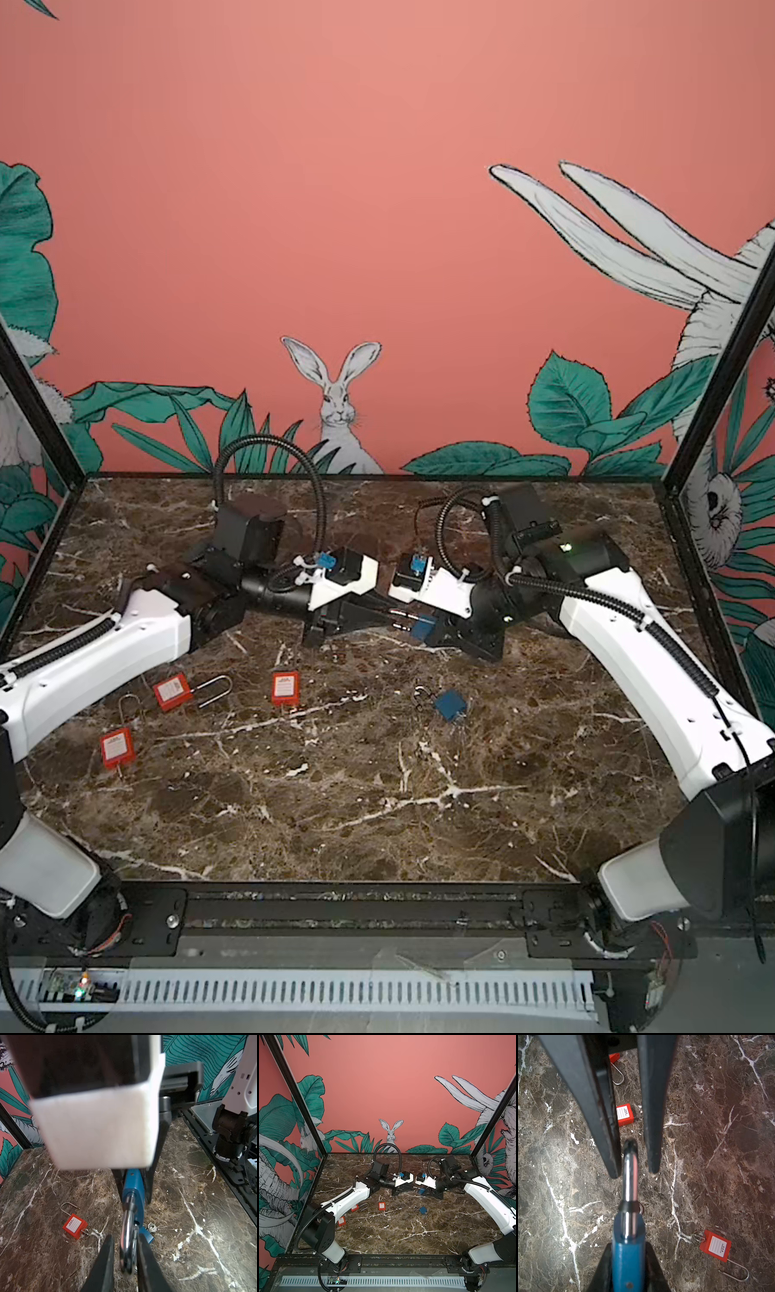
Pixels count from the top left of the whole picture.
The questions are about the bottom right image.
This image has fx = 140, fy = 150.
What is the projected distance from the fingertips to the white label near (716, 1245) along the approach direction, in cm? 12.3 cm from the fingertips.
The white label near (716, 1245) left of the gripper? no
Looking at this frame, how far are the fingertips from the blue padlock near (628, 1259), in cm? It's 3.9 cm.
